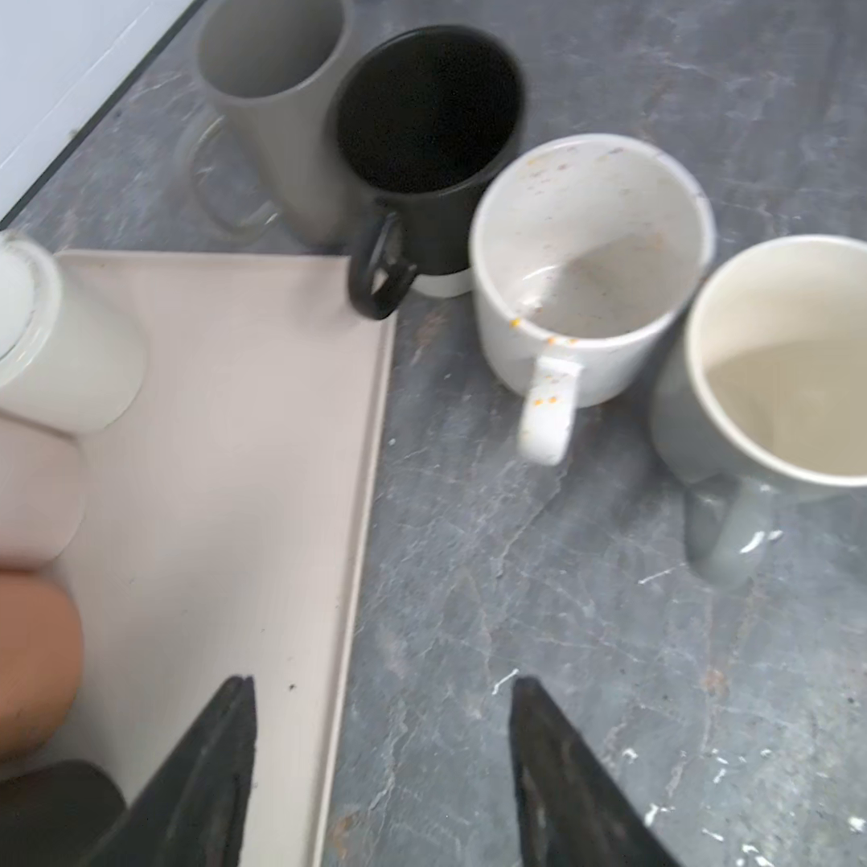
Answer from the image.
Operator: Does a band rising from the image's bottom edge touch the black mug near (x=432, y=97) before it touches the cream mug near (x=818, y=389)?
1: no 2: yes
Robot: 1
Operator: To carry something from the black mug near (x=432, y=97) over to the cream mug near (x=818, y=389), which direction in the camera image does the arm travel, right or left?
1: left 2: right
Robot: 2
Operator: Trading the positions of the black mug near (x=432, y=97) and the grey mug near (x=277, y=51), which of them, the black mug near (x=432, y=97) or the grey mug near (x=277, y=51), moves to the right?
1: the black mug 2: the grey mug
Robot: 2
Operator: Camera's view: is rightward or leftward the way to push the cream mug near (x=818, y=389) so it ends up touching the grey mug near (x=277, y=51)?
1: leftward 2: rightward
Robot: 1
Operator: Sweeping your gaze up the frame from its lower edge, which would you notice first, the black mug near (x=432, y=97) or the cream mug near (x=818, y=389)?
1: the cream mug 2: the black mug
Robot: 1
